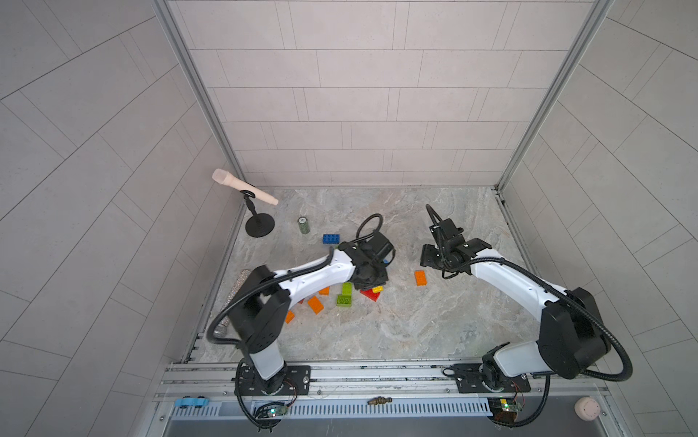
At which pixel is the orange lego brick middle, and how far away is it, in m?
(316, 305), 0.862 m
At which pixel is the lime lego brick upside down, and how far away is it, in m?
(343, 299), 0.866 m
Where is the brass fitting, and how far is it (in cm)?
(375, 400), 69.7 cm
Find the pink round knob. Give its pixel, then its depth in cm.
(585, 408), 67.2 cm
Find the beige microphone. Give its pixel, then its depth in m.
(221, 175), 0.845 m
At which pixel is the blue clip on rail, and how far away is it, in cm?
(184, 400), 67.6 cm
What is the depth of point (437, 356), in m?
0.78
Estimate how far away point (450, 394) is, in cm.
71.9
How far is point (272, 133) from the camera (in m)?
1.03
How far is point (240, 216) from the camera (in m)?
1.15
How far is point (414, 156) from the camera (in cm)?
112.7
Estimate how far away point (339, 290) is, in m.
0.90
